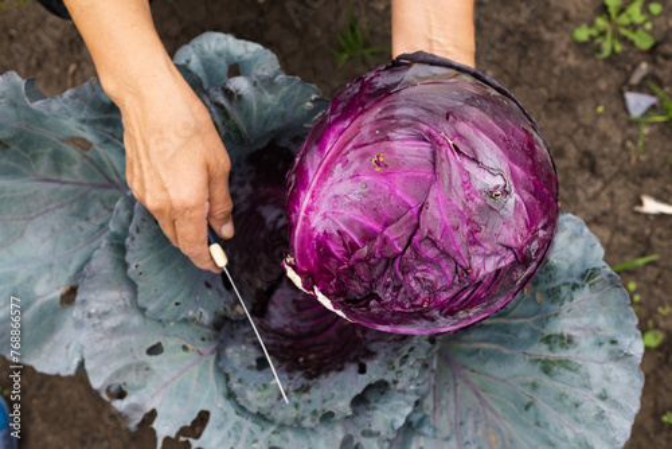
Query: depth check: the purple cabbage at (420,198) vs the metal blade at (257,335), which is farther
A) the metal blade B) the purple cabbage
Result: A) the metal blade
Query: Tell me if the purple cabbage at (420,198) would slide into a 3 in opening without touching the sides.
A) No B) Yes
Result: A) No
